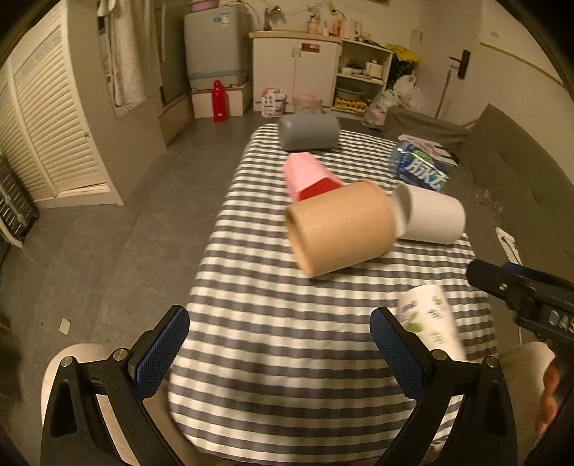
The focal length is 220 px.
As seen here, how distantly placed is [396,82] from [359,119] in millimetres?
554

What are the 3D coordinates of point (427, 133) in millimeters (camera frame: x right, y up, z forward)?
(820, 613, 892)

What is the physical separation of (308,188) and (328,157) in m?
0.18

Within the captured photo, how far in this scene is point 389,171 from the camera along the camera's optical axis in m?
0.35

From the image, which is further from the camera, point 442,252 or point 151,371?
point 442,252

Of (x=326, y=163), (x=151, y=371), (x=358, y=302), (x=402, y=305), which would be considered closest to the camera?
(x=151, y=371)

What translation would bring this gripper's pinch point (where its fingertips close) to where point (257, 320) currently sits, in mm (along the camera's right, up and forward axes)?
(-19, -34, 64)

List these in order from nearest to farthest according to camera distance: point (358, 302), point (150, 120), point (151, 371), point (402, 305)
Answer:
point (151, 371) → point (402, 305) → point (358, 302) → point (150, 120)

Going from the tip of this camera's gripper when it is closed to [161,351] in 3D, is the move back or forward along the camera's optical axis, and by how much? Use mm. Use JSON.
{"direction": "back", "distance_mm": 56}

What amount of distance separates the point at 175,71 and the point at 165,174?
0.96 m

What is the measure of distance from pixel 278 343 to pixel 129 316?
0.74 metres

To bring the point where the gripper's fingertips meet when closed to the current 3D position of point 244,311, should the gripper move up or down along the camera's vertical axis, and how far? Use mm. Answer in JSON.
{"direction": "down", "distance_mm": 27}

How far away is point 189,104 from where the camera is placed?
1547 mm

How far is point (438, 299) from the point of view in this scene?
0.491ft

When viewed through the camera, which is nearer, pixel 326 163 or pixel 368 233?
pixel 368 233

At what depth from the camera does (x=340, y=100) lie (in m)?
1.62

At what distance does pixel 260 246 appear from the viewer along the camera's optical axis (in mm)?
246

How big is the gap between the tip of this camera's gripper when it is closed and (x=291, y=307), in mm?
77

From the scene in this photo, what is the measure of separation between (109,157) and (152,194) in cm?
33.0

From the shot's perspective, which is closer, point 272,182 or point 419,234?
point 419,234

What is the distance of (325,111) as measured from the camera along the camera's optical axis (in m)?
1.67

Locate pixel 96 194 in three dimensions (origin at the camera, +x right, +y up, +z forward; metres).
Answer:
(-1.052, 0.295, 0.928)

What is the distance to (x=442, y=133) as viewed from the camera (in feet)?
2.83

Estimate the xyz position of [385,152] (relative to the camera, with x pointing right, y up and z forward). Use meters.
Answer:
(0.228, 0.199, 0.404)

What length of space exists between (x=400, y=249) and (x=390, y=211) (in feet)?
0.32

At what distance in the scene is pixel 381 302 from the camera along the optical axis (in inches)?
8.19

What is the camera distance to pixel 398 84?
136.1 centimetres
